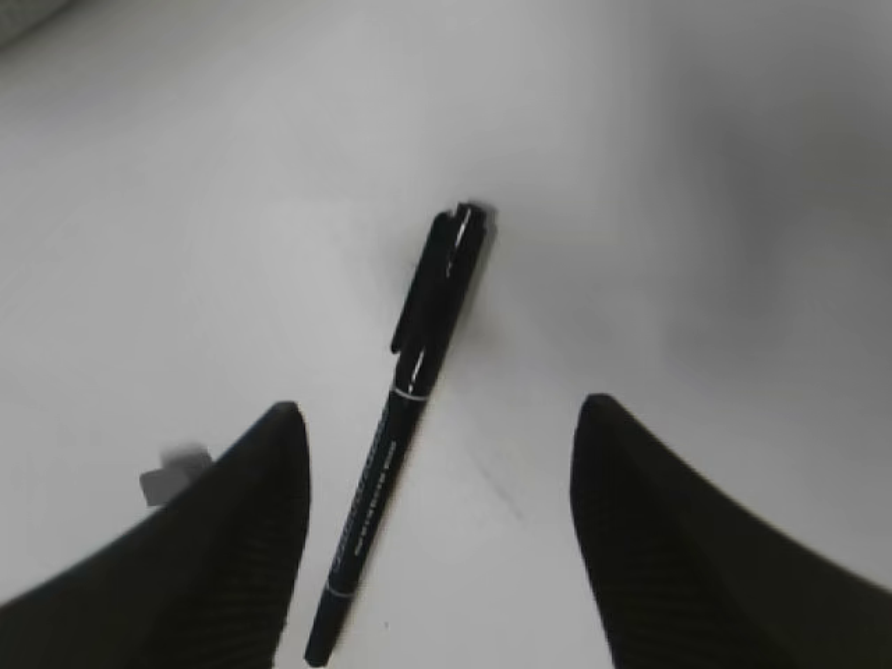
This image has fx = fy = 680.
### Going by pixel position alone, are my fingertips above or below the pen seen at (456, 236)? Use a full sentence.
The fingertips appear below the pen seen at (456, 236) in the frame.

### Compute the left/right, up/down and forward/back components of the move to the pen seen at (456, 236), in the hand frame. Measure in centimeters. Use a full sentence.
In the tool frame, the pen seen at (456, 236) is offset from the fingertips by 0.5 centimetres right, 2.2 centimetres up and 5.6 centimetres forward.

